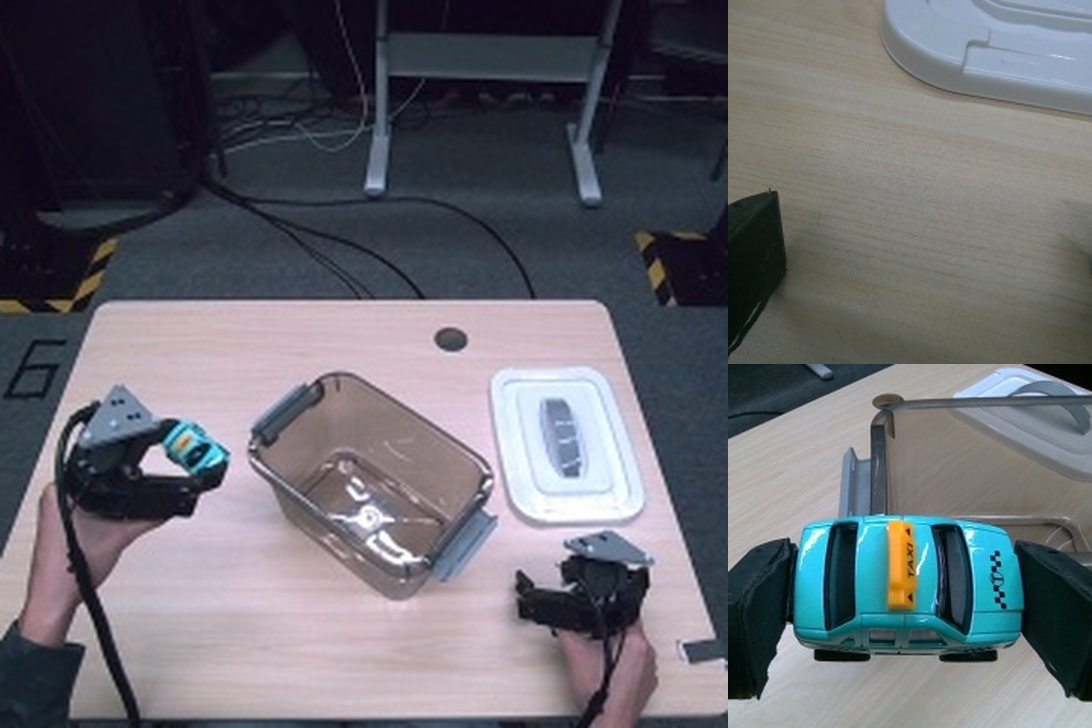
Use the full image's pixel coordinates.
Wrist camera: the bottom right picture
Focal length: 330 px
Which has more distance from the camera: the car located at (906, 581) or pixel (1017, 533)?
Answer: pixel (1017, 533)
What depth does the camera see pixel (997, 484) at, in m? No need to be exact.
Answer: 0.34
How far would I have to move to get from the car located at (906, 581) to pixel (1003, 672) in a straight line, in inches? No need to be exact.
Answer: 9
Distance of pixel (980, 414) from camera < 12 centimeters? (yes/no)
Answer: no
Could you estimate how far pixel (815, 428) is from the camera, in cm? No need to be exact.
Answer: 46
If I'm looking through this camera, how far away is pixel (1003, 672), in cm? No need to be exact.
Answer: 28
